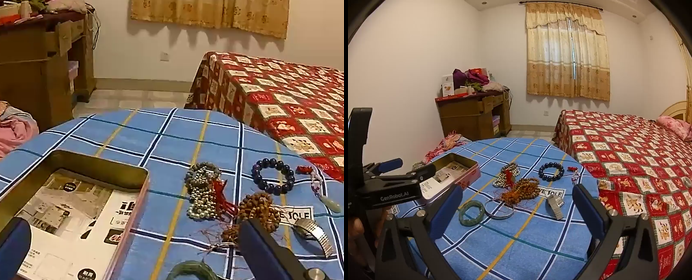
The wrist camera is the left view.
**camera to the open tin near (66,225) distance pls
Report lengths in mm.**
273 millimetres

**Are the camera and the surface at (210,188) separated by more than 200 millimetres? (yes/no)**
yes

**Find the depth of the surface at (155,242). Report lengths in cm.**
27.7 centimetres

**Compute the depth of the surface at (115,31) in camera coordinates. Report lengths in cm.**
209.8 centimetres

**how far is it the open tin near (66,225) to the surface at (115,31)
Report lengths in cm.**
216.3 centimetres

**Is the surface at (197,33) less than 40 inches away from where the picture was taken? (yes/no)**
no

